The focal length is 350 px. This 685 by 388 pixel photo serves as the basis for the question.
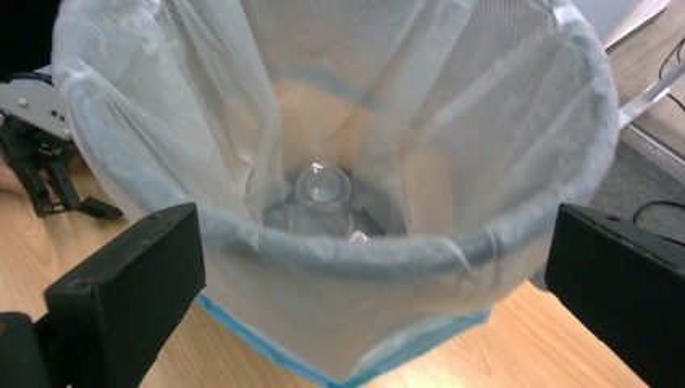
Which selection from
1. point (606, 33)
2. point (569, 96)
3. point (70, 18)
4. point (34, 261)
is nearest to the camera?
point (70, 18)

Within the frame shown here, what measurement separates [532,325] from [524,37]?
0.29 m

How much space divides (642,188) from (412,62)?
1392 millimetres

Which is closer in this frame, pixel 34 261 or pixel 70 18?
pixel 70 18

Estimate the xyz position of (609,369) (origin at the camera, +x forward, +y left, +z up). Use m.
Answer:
(0.345, -0.265, -0.174)

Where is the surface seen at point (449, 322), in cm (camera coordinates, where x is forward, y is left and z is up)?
(21.1, -6.5, -7.8)

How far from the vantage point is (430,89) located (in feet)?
0.86

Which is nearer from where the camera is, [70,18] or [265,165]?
[70,18]

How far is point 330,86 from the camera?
31.3cm

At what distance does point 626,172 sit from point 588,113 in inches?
56.81

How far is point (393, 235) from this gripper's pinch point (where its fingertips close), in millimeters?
282

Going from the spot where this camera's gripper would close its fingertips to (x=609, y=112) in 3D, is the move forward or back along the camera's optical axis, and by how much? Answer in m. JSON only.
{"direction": "forward", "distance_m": 0.028}

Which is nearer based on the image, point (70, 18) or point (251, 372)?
point (70, 18)

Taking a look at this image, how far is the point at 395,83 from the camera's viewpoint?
0.936ft

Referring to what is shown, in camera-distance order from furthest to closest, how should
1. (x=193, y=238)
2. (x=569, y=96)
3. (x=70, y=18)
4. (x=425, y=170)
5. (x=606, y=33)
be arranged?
(x=606, y=33), (x=425, y=170), (x=569, y=96), (x=70, y=18), (x=193, y=238)

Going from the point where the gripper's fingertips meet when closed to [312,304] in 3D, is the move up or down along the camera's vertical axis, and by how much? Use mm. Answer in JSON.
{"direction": "down", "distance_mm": 29}

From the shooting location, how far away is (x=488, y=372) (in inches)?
13.19

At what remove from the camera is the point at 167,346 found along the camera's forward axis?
32.7 cm

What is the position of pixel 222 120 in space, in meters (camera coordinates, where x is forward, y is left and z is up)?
(0.266, 0.091, 0.055)

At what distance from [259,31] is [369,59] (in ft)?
0.29

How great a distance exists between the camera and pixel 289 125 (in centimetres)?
34.0

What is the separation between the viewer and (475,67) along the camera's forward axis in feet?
0.77

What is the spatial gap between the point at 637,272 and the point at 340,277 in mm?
68

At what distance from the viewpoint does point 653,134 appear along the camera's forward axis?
53.80 inches

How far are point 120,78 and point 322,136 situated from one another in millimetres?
229

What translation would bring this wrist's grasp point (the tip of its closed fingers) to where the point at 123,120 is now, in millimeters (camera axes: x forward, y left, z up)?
(27, 96, 36)

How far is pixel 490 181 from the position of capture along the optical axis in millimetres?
232
